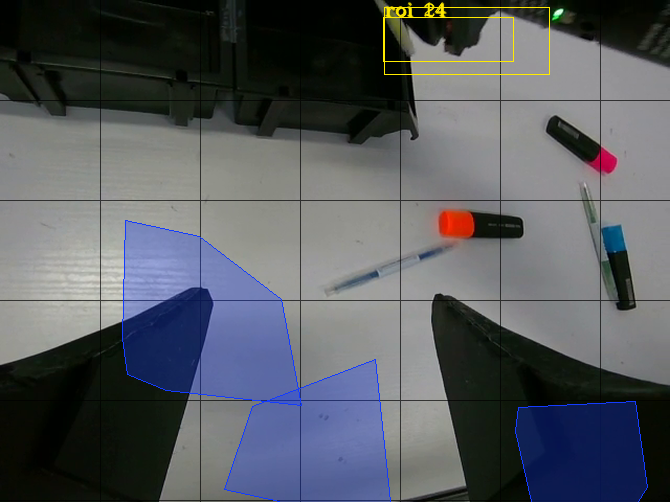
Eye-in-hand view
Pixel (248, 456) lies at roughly 33 cm from the camera.
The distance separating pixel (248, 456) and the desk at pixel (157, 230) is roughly 20 cm.
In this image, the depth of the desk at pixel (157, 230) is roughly 33 cm.
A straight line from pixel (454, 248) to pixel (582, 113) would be 28 cm long.
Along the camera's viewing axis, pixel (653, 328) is 52 cm out.
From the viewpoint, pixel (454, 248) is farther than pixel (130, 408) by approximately 33 cm.
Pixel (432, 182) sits 43 cm from the camera.
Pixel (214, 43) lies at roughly 36 cm from the camera.
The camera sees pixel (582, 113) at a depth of 53 cm.
